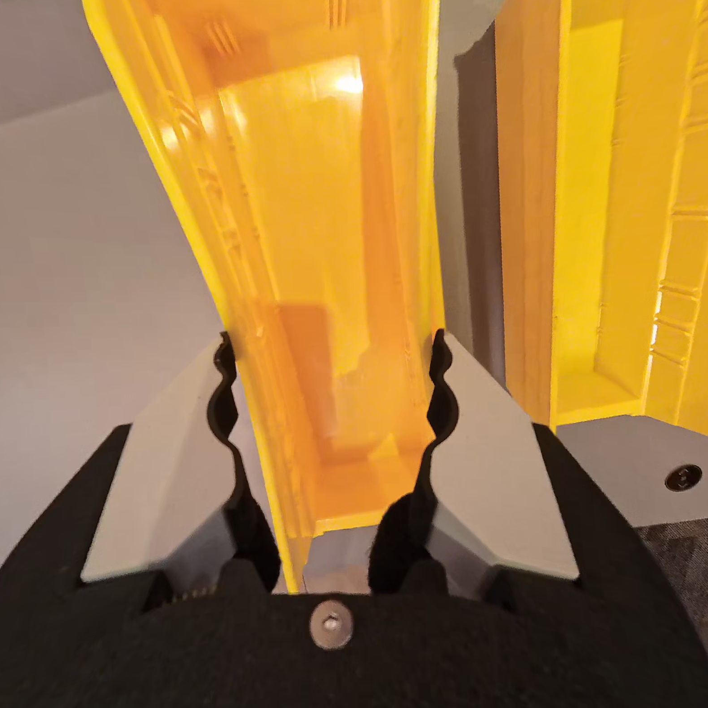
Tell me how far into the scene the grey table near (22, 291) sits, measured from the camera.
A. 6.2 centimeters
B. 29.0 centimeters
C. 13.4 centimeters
B. 29.0 centimeters
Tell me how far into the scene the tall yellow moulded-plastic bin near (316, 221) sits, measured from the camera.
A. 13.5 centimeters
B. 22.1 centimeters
B. 22.1 centimeters
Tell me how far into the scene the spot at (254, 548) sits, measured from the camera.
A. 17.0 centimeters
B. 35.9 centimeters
A. 17.0 centimeters
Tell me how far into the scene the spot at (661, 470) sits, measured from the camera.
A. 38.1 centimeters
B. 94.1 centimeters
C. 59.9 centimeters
A. 38.1 centimeters
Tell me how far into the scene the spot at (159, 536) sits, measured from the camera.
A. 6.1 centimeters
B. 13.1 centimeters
A. 6.1 centimeters
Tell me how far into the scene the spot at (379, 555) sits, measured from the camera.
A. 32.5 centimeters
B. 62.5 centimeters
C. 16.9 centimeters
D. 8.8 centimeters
C. 16.9 centimeters
